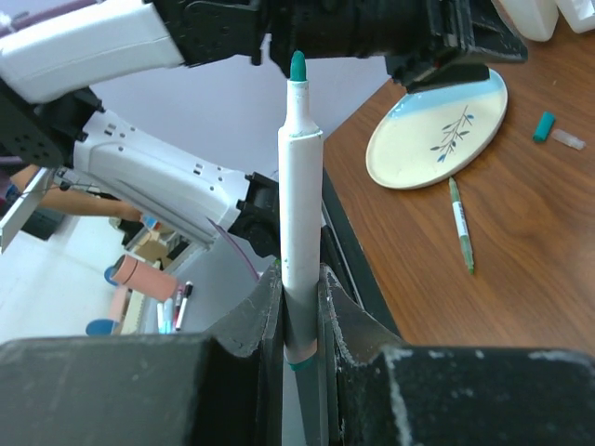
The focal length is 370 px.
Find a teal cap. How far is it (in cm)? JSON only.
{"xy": [542, 132], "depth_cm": 38.1}
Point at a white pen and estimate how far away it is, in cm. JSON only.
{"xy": [300, 135], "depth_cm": 9.9}
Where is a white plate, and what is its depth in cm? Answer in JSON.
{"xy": [434, 132], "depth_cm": 49.9}
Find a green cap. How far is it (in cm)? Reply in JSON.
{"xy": [298, 60], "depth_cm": 9.4}
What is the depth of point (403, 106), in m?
0.579
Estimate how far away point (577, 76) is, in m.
0.395
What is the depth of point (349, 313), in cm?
9.5
